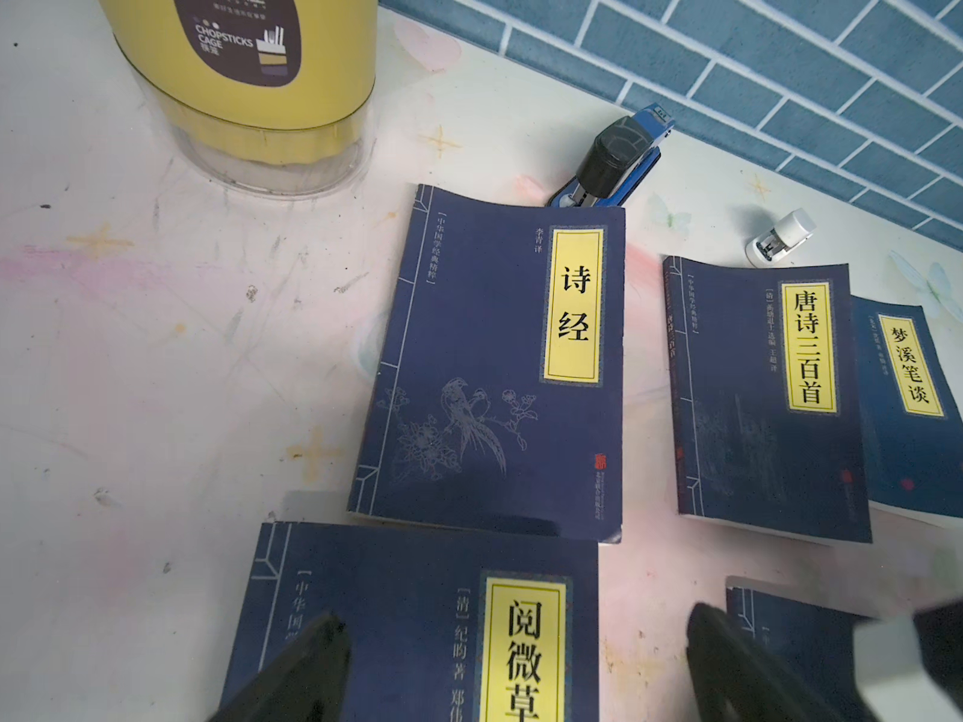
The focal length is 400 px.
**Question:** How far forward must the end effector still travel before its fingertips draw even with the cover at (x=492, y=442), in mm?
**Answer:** 106 mm.

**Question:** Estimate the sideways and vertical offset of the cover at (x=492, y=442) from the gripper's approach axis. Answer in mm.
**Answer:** Left: 13 mm, then down: 27 mm.

